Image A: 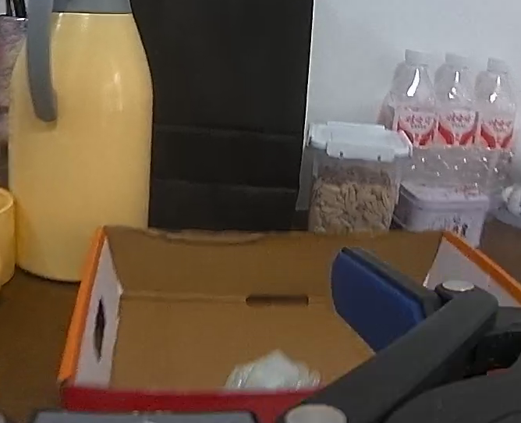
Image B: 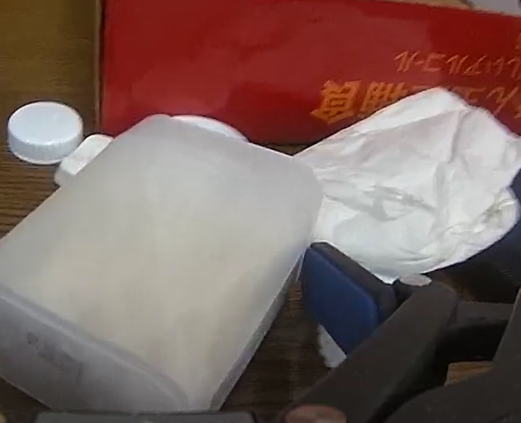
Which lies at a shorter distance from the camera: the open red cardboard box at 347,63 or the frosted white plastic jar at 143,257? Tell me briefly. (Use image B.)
Going with the frosted white plastic jar.
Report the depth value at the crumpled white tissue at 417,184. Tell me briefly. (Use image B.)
Looks like 20.3 cm.
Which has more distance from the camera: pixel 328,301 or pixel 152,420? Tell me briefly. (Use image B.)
Looks like pixel 328,301.
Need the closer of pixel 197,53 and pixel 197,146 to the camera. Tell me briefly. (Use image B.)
Pixel 197,146, by the look of it.
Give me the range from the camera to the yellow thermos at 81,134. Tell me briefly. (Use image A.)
Around 49.0 cm.
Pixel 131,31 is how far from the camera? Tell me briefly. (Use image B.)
Pixel 131,31 sits about 19.2 cm away.
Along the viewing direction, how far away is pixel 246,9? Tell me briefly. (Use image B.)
The camera is 19.7 cm from pixel 246,9.
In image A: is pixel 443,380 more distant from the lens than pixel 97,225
No.
